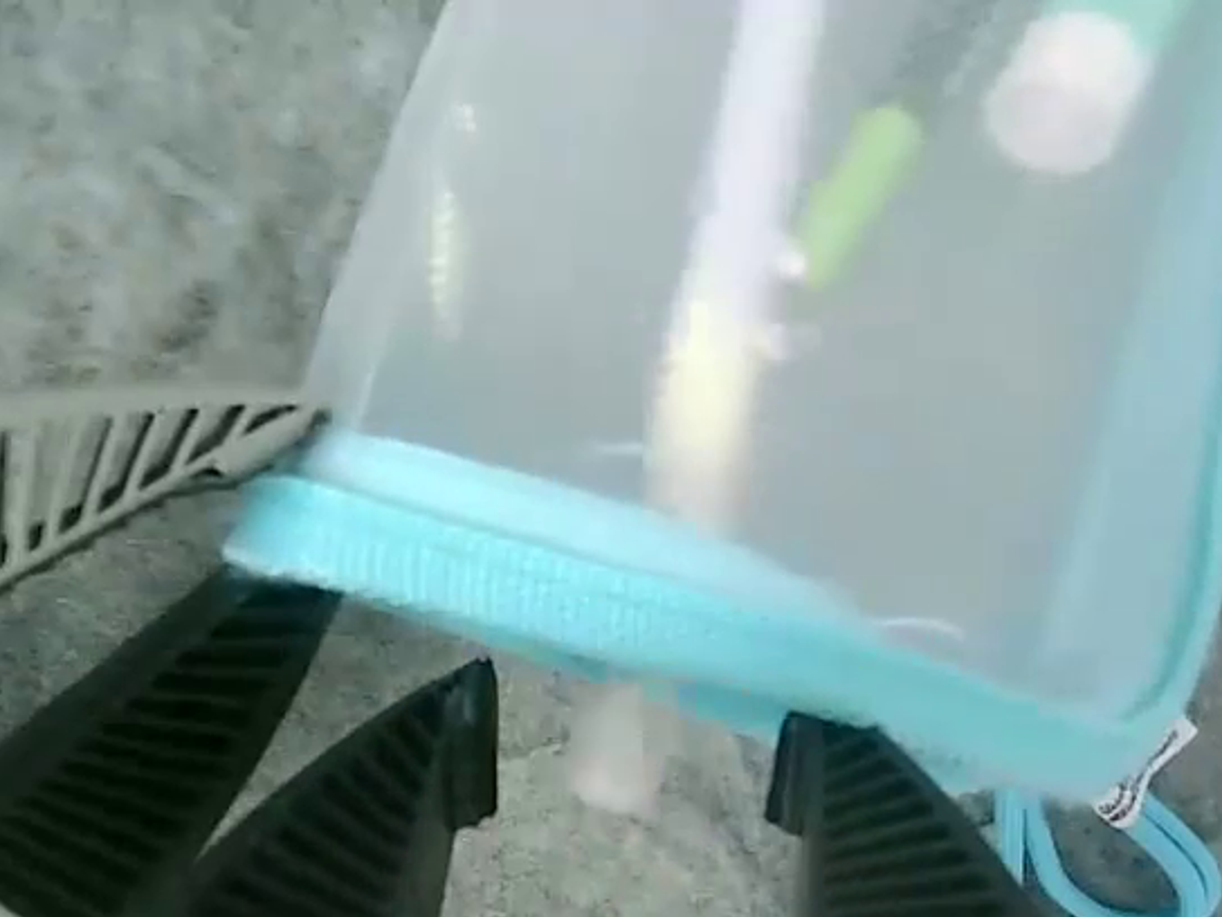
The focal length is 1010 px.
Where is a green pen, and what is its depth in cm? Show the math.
Location: (856, 192)
Edges: (863, 114), (920, 150)
Size in the image = √((920 - 863)² + (150 - 114)²) = 67 px
Physical size ≈ 1.2 cm
Distance = focal length · physical size / size in the image = 1010 · 1.2 / 67 = 18.1 cm
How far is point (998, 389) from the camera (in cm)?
19.3
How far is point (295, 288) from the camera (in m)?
0.197
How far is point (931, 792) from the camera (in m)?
0.105
